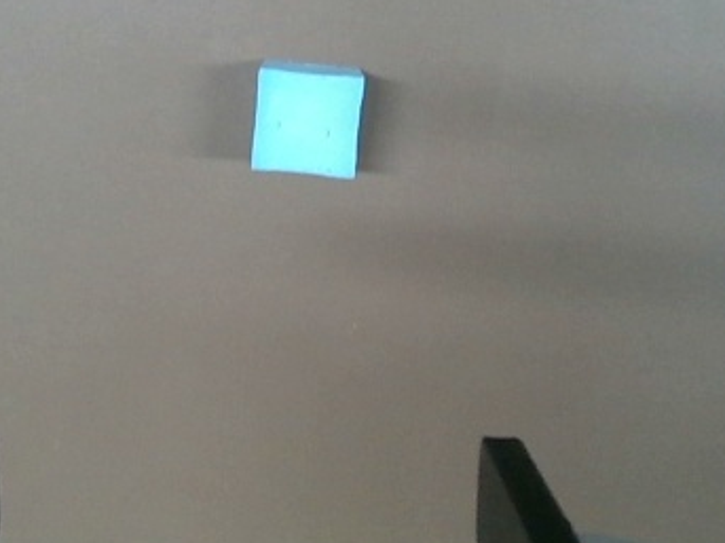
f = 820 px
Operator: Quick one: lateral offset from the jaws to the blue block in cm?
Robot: Right by 2.1 cm
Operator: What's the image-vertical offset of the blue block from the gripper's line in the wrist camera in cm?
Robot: Up by 7.3 cm
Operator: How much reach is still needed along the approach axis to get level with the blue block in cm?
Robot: 31.7 cm
